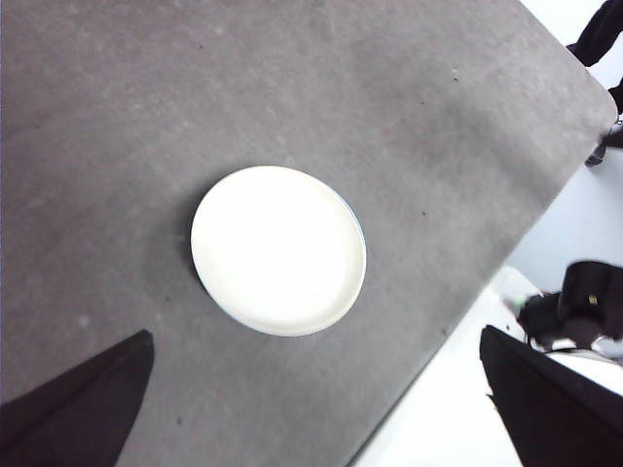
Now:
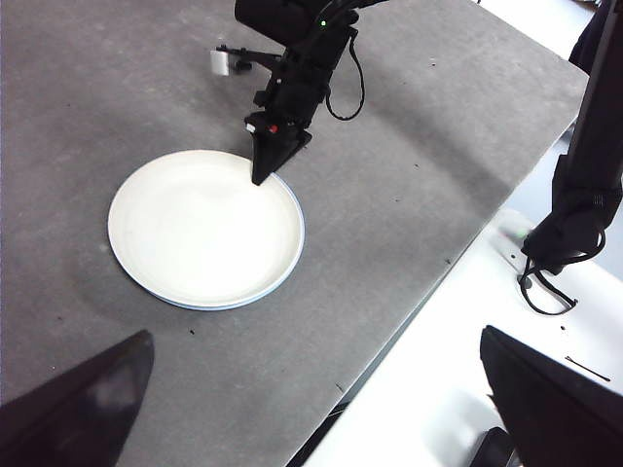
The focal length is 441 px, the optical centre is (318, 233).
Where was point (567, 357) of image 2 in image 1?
hidden
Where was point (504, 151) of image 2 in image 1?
[515, 196]
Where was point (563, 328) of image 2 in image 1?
hidden
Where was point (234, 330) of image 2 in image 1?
[224, 418]
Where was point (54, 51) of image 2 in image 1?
[21, 45]
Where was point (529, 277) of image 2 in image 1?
hidden
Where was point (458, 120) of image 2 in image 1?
[473, 154]
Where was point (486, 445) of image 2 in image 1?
out of view
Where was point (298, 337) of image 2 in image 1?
[289, 423]
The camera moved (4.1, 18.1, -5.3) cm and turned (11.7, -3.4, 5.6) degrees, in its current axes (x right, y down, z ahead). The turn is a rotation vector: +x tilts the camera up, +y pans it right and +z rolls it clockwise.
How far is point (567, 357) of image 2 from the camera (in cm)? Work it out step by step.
Match in image 1: hidden, so can't triangulate
Depth by eye ≈ 52.5 cm
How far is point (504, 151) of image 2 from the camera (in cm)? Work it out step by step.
Match in image 1: (515, 196)
Lens distortion: small
With the camera's turn undone = (515, 196) rotated by (-11.7, 3.4, -5.6) degrees = (547, 266)
Parallax in y = 266 − 151 = 115 px
Pixels from centre = 266 − 233 = 33 px
Depth = (focal length × move down − pixels from centre × move ahead) / parallax = (441 × 18.1 − 33 × (-5.3)) / 115 = (7982.1 − (-174.9)) / 115 = 8157 / 115 = 70.9 cm
